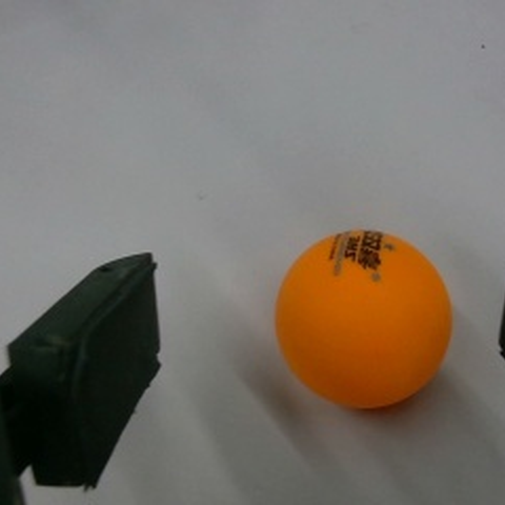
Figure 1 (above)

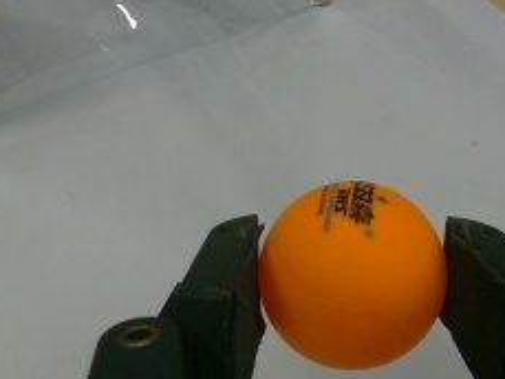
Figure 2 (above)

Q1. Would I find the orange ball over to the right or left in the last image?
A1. right

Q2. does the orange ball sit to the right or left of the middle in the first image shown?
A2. right

